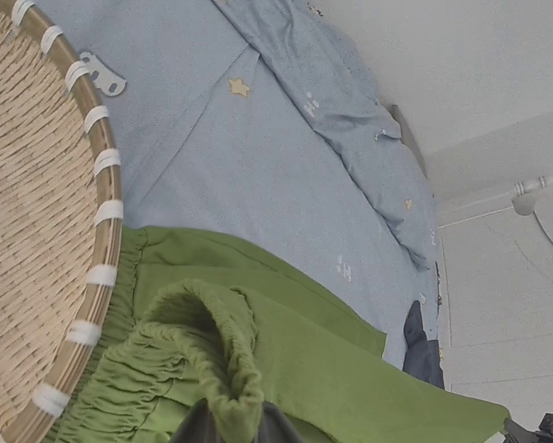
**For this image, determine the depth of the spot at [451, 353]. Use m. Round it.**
About 0.92 meters.

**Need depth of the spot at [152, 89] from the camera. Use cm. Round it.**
About 25 centimeters.

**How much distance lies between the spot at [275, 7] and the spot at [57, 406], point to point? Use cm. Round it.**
About 57 centimeters.

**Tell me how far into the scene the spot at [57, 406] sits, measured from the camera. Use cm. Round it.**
About 8 centimeters.

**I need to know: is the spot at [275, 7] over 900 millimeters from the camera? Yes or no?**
No.

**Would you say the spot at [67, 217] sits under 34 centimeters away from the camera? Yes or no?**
Yes.

